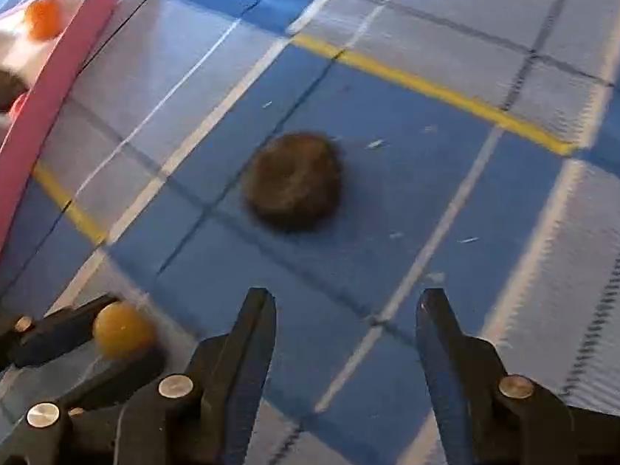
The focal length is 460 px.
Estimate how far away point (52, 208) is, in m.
0.22
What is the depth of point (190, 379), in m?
0.08
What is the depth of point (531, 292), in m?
0.16
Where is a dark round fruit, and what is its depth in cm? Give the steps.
Pixel: (290, 184)
Edge pixels: (241, 182), (341, 182)
Apparent size = 341 − 241 = 100 px
True size ≈ 4.2 cm
Distance from the camera = focal length × true size ÷ apparent size = 460 × 4.2 ÷ 100 = 19.3 cm
